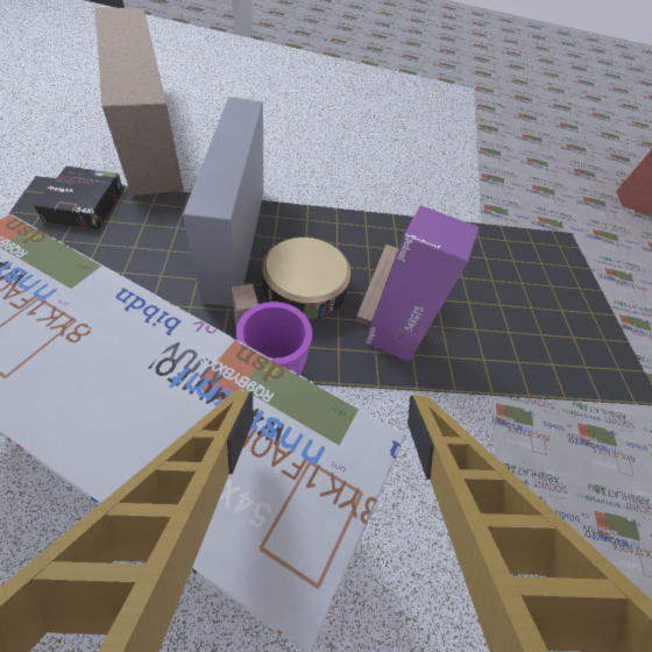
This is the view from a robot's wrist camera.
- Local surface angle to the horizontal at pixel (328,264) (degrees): 0
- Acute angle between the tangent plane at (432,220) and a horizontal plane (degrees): 0
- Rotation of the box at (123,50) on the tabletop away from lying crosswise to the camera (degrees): 71
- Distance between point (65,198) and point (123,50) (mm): 184
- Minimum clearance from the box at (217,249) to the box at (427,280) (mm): 125
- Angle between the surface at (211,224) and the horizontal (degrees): 89
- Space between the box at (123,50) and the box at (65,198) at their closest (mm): 7
